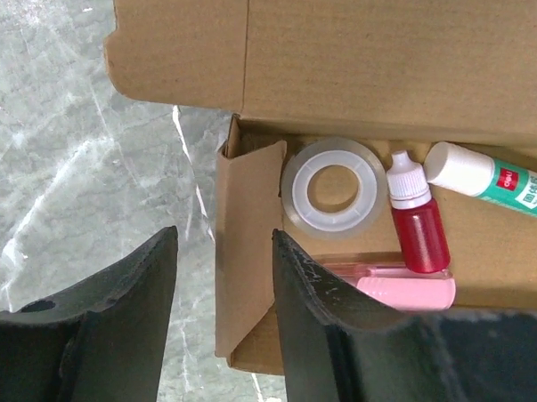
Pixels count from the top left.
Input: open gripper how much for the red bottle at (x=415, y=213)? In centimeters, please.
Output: approximately 2.0 centimeters
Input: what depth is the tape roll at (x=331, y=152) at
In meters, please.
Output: approximately 0.175 meters
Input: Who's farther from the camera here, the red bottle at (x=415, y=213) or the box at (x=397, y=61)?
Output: the red bottle
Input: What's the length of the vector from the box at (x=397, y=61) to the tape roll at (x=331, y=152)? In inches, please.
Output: approximately 2.4 inches
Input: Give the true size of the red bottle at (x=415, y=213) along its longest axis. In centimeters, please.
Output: approximately 6.0 centimeters
